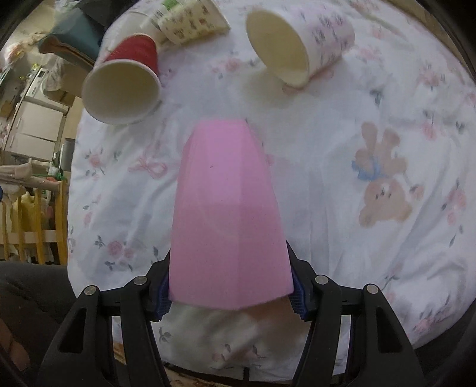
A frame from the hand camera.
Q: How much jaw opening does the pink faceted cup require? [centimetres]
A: about 5.4 centimeters
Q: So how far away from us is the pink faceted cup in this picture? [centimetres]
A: about 8.0 centimeters
